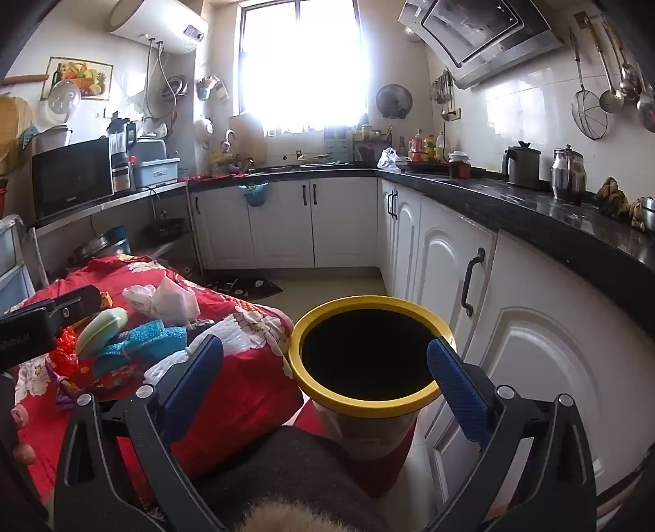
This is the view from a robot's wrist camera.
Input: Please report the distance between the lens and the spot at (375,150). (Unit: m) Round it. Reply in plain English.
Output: The estimated depth of the spot at (375,150) from the camera is 1.7 m.
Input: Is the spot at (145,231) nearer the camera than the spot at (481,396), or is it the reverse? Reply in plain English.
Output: Between the spot at (481,396) and the spot at (145,231), the nearer to the camera turns out to be the spot at (481,396).
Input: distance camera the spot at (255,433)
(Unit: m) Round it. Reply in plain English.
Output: The camera depth at the spot at (255,433) is 0.2 m.
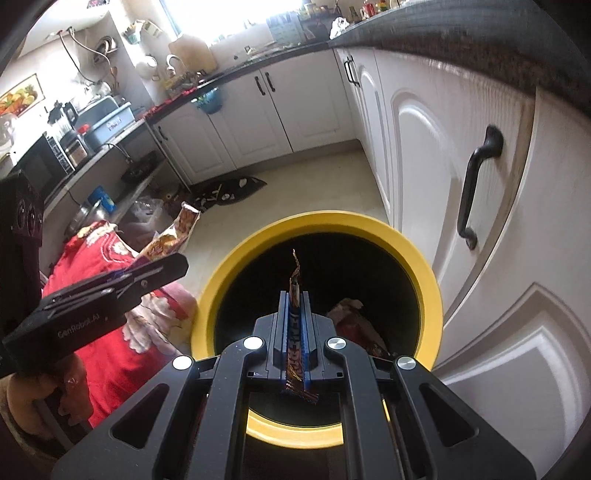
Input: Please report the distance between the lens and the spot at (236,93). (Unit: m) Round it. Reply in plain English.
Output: The estimated depth of the spot at (236,93) from the camera is 1.1 m.
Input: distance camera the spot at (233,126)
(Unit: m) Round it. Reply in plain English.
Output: The camera depth at the spot at (233,126) is 1.2 m.
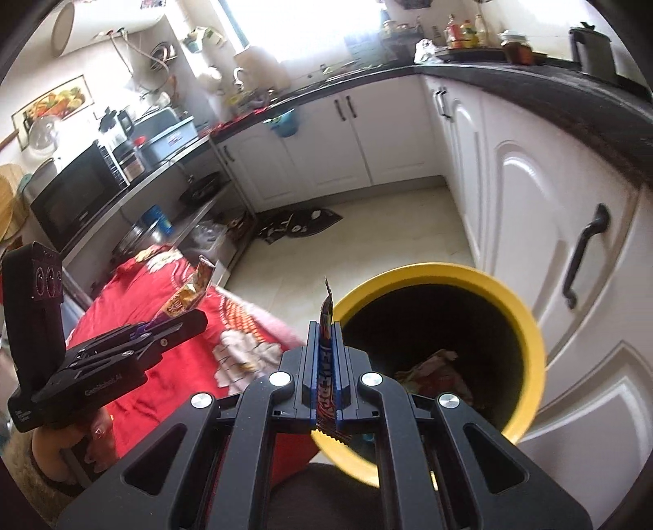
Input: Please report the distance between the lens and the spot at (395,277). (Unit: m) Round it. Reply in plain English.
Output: The estimated depth of the spot at (395,277) from the camera is 0.3 m.
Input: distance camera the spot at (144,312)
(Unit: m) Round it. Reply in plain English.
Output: The camera depth at the spot at (144,312) is 0.4 m.
